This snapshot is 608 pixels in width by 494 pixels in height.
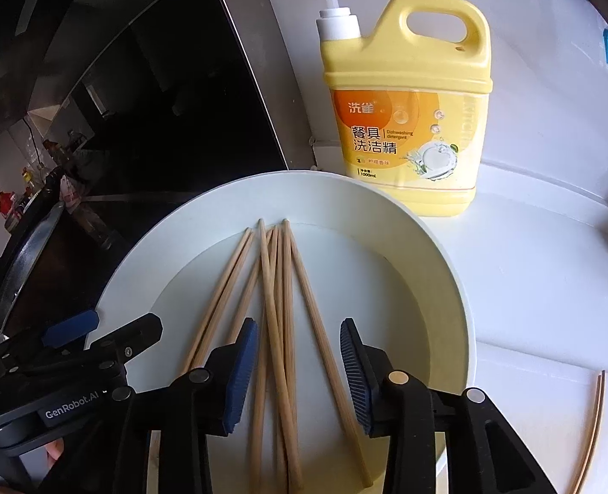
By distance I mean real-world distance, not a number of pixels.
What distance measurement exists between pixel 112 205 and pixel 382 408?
2.185 feet

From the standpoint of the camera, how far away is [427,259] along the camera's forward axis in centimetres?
15.4

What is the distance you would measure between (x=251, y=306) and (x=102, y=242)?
0.826ft

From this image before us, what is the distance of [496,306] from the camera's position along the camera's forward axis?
17.8cm

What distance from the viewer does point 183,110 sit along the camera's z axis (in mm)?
259

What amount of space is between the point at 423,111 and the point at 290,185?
130 mm

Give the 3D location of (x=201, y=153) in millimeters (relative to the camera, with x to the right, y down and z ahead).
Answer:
(-132, -124, 310)

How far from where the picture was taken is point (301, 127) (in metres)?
0.301

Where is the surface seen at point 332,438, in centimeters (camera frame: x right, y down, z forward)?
(1.9, 12.0, 13.4)

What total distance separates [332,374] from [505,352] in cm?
13.6

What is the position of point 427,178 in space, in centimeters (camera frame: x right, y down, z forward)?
(11.1, -6.3, 21.5)

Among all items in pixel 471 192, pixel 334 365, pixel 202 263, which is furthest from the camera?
pixel 202 263

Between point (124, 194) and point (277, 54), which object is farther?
point (124, 194)

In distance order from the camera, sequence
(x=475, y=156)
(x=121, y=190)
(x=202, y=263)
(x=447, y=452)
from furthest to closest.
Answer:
(x=121, y=190) > (x=202, y=263) > (x=475, y=156) > (x=447, y=452)

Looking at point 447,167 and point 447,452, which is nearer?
point 447,452

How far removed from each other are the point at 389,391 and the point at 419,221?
0.382 ft

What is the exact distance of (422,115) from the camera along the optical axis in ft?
0.560

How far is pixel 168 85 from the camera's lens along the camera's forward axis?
0.758 feet

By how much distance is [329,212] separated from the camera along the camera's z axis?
231mm

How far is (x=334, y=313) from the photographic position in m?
0.192

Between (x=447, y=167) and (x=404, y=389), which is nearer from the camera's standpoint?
(x=404, y=389)

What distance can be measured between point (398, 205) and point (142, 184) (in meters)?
0.462

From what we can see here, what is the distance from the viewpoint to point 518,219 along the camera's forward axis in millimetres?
227
